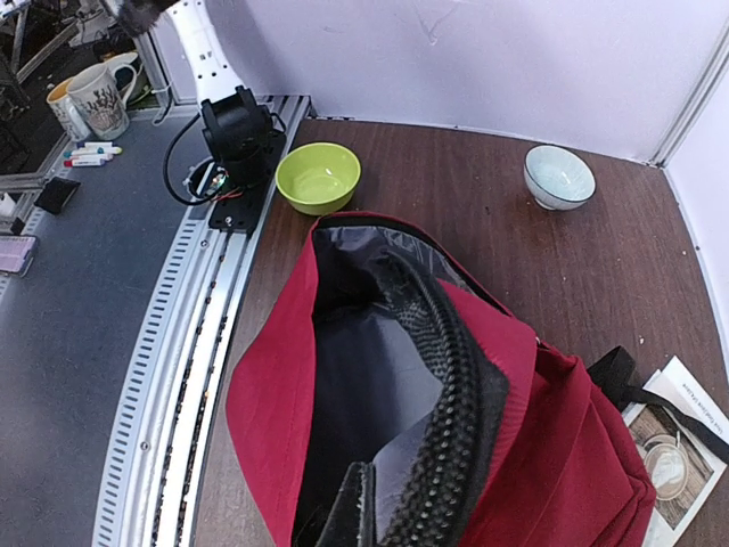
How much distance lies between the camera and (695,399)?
13.36 inches

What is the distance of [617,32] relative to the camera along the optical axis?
17.72 inches

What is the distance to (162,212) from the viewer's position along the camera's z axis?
52.5 centimetres

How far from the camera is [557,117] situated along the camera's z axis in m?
0.621

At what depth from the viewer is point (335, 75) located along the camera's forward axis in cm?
61.8

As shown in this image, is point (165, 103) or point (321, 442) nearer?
point (321, 442)

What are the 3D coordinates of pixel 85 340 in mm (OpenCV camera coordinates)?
(-384, 93, 419)

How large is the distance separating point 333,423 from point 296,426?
0.411 feet

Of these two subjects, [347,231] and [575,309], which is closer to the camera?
[347,231]

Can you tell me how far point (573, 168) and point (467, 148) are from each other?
174mm

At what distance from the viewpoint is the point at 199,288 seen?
0.463 m

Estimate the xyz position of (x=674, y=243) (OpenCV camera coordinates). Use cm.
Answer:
(50.9, -4.7, 50.6)

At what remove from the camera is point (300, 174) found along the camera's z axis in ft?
1.741

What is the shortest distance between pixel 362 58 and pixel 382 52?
35mm

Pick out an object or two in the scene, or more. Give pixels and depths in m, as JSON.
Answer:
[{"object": "bag", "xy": [273, 377], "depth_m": 0.293}]

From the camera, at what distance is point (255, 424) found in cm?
27.0

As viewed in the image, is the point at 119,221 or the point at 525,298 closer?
the point at 525,298

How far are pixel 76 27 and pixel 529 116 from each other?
1.480m
